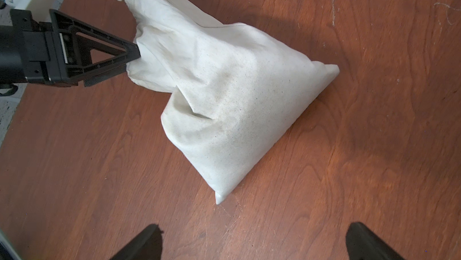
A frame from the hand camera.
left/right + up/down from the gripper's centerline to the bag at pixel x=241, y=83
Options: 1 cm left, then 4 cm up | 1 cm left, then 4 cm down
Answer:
1 cm left, then 4 cm up
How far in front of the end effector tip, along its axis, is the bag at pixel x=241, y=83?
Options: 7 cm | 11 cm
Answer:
11 cm
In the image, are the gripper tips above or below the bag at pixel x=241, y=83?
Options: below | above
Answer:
below
